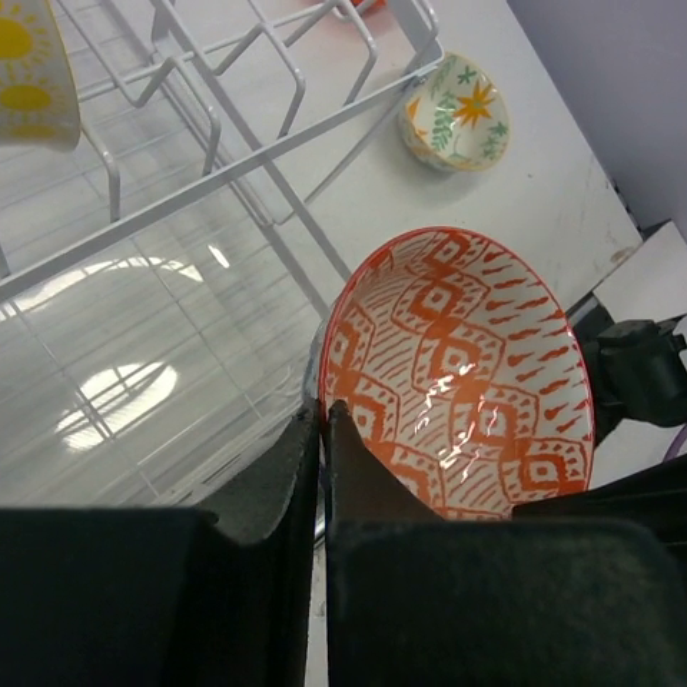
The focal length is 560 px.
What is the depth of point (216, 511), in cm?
7.8
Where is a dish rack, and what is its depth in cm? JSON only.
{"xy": [105, 311], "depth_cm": 40.2}
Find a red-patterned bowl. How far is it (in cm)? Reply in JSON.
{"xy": [451, 358], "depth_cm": 21.3}
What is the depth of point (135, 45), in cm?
45.2
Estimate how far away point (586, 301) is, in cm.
61.9
